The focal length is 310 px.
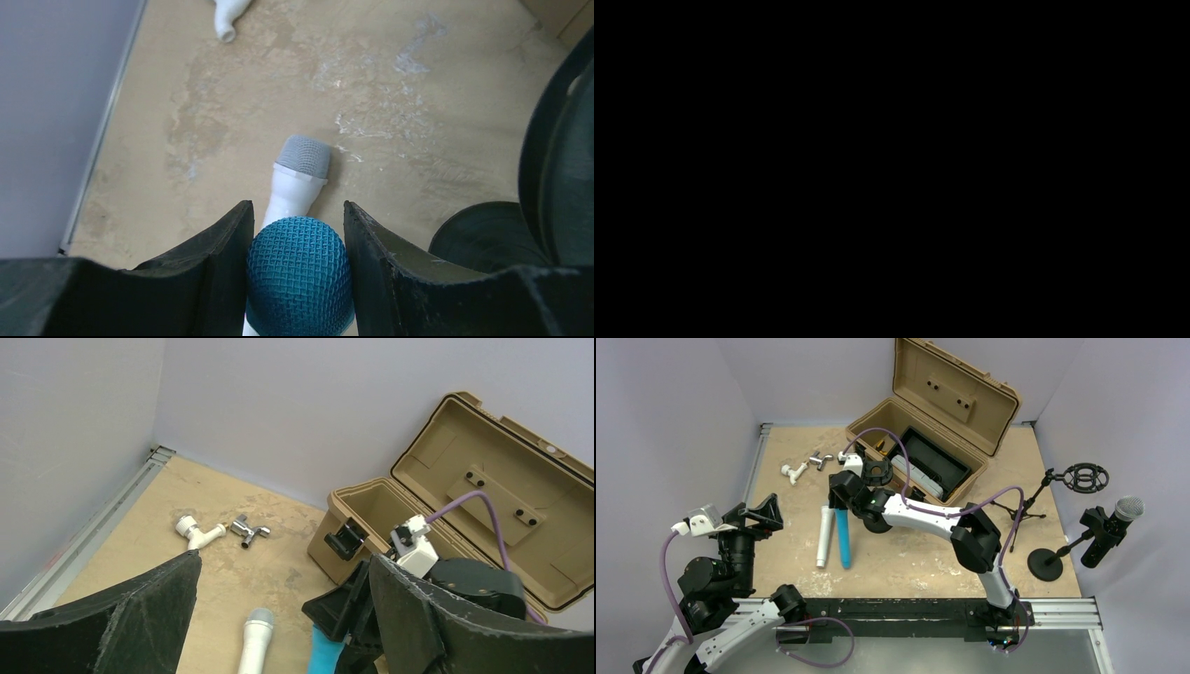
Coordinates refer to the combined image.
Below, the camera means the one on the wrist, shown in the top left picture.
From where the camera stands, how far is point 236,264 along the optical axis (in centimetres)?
10.1

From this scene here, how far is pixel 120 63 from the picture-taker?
0.44 metres

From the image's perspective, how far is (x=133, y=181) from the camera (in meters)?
0.37

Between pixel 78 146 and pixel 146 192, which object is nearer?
pixel 146 192

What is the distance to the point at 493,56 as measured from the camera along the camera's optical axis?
0.25 metres

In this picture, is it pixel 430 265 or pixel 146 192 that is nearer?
pixel 430 265

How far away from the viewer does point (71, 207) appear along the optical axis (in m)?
0.45

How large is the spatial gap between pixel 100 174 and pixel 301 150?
0.986ft

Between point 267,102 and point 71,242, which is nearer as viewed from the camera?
point 267,102

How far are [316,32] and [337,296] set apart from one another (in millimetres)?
271

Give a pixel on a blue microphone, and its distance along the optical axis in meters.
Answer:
[297, 273], 0.106 meters

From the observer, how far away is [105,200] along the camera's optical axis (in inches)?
15.25

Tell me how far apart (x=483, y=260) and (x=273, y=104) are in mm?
231

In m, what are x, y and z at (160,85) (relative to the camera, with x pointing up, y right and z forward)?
(0.107, -0.176, 0.373)

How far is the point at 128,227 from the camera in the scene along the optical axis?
0.37m

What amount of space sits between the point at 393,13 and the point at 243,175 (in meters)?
0.21

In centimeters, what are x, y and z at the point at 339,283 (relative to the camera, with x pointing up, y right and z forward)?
(-4.0, 1.3, 11.0)

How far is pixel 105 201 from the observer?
0.39m
